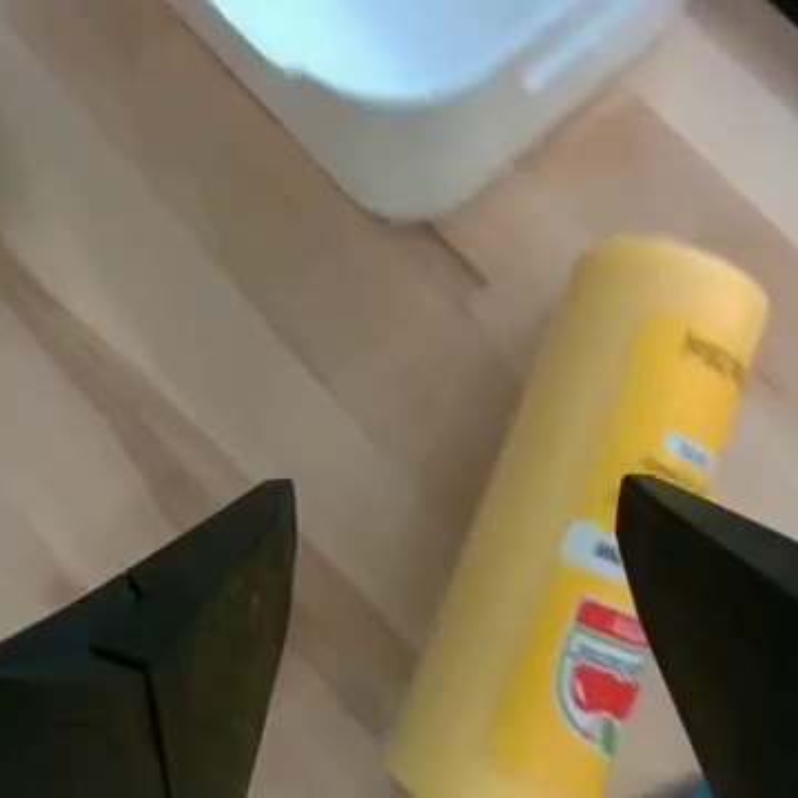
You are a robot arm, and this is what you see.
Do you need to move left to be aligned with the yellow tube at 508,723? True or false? False.
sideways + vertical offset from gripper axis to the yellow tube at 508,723 Move 0.013 meters right and 0.074 meters down.
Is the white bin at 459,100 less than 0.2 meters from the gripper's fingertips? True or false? True.
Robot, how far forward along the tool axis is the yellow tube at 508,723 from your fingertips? Looks like 0.036 meters.
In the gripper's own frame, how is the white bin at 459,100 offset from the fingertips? You'd move 0.001 meters right, 0.062 meters up and 0.083 meters forward.
